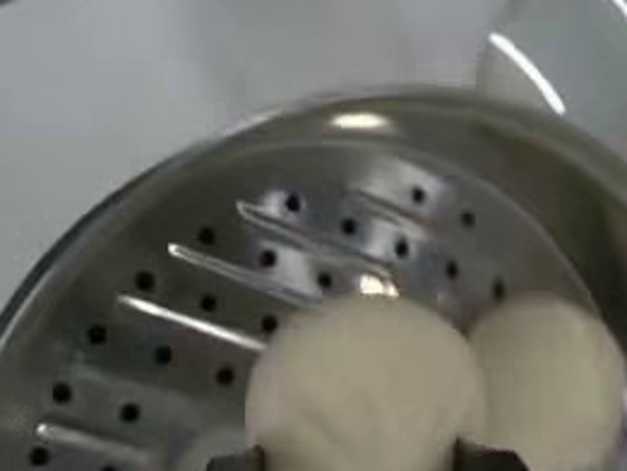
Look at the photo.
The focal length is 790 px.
depth reading for pixel (433,462): 229 mm.
depth reading for pixel (339,395): 232 mm.
depth reading for pixel (587,222): 320 mm.
depth reading for pixel (169,236): 291 mm.
depth reading for pixel (548,183): 312 mm.
depth reading for pixel (462,174): 321 mm.
true distance pixel (169,236) to pixel (625,116): 385 mm.
